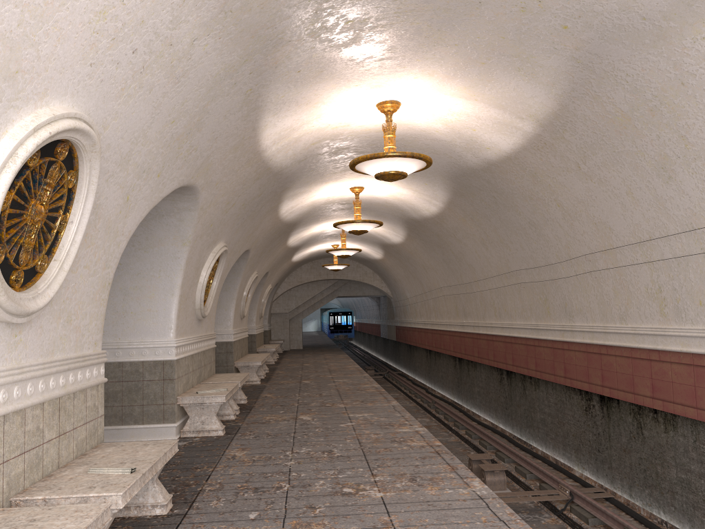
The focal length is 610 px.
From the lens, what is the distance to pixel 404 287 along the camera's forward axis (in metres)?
22.7

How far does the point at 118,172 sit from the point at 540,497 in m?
6.44

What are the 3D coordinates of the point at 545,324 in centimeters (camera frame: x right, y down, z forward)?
(317, 98, 1002)

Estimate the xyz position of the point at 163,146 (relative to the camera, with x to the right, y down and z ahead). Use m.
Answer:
(-1.53, -0.96, 4.94)

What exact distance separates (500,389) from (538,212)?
5.28m

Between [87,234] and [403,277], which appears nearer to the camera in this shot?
[87,234]

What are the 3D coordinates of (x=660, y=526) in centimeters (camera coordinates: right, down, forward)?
(348, 296, 690)

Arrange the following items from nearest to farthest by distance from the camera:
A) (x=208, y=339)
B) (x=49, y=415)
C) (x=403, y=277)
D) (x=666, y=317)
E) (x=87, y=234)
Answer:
(x=49, y=415) → (x=87, y=234) → (x=666, y=317) → (x=208, y=339) → (x=403, y=277)

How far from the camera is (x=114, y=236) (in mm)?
4847

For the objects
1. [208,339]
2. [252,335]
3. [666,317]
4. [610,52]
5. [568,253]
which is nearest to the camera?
[610,52]

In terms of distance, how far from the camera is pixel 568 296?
9.06 metres

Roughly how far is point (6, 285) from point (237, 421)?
19.4ft

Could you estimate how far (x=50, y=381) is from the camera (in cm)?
394

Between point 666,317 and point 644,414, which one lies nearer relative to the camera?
point 666,317

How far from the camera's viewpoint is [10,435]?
3.40 meters

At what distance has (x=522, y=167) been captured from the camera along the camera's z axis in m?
8.14

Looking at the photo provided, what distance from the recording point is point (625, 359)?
758cm

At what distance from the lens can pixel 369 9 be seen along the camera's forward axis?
16.5 ft

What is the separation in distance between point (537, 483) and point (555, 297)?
110 inches

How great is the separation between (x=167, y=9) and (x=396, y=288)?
69.5ft

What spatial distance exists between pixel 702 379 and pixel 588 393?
2.80 m

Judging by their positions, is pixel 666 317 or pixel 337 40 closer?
pixel 337 40

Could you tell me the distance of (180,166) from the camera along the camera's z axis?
5604mm
